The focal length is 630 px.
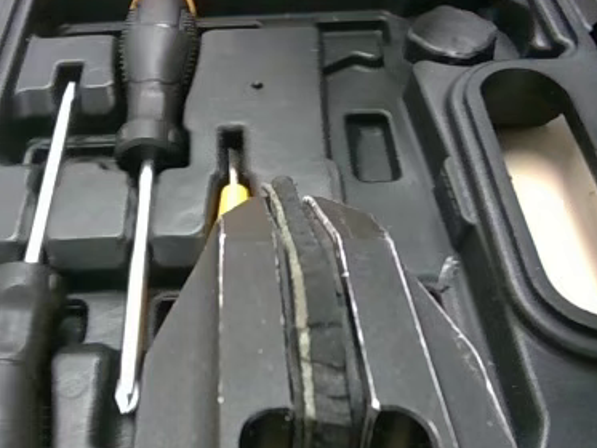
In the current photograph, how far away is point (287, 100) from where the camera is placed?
0.19 meters

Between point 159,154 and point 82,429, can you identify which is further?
point 159,154

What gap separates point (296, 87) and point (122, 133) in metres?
0.06

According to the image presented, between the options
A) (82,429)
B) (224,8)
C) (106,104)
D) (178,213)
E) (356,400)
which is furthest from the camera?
(224,8)

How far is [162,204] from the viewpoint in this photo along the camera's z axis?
6.53 inches

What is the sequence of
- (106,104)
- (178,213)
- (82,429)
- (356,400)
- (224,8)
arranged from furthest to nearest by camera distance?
(224,8) > (106,104) > (178,213) > (82,429) > (356,400)

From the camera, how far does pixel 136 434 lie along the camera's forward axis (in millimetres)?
56

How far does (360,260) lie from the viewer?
0.07 meters

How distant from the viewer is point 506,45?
22.9cm

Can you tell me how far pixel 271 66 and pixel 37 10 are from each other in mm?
88

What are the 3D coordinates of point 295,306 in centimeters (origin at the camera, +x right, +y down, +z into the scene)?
(-0.1, 0.9, 6.7)

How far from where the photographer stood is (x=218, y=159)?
0.18 m

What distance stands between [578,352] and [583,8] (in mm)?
127

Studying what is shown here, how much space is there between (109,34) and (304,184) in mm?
113

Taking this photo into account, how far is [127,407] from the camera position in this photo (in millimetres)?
136

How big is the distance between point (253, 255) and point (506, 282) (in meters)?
0.10

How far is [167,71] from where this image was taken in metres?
0.20

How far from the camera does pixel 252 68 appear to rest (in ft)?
0.67

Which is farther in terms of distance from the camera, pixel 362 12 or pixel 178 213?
pixel 362 12

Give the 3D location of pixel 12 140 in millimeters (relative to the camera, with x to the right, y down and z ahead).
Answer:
(-88, -26, 188)

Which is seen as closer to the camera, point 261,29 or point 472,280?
point 472,280

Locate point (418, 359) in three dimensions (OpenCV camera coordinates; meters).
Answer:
(0.012, 0.014, 0.064)

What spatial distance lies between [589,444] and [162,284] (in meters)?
0.10
